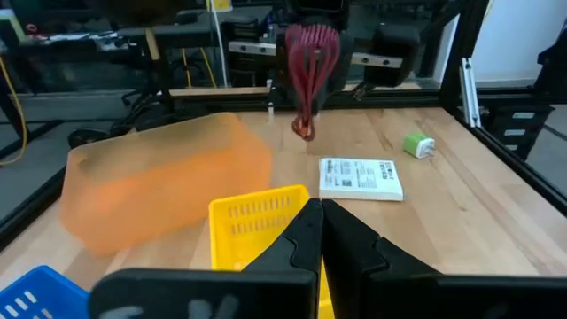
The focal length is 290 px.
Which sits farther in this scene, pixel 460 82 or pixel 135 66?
pixel 135 66

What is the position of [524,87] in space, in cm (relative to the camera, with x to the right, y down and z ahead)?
(58.0, -18.4, 69.1)

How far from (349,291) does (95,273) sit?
1.153ft

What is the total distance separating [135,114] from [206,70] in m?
2.45

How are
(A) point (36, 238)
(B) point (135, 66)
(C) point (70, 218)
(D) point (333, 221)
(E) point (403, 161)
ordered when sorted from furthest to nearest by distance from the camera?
(B) point (135, 66) → (E) point (403, 161) → (A) point (36, 238) → (C) point (70, 218) → (D) point (333, 221)

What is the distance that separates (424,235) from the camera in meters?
0.35

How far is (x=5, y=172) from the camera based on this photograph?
2.08 m

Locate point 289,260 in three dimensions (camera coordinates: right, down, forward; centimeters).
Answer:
(0.1, 2.1, 6.2)

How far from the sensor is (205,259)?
0.33 metres

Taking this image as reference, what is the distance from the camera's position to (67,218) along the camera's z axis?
305 mm

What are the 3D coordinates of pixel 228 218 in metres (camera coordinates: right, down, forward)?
(-0.067, 0.065, 0.333)

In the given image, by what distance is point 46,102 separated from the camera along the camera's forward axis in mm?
3300

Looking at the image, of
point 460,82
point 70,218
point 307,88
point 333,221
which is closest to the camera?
point 333,221

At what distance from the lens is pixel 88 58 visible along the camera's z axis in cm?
185.9

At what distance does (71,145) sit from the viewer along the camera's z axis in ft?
1.83

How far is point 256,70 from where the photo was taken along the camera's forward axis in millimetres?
301

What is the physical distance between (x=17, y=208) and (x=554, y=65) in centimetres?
103.2

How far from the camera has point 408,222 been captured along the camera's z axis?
0.37 meters

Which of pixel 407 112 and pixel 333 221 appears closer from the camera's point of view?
pixel 333 221

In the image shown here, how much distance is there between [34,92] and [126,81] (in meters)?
1.17

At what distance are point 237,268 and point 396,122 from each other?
0.47m

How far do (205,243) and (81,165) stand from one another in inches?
9.41

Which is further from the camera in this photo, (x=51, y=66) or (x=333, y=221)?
(x=51, y=66)
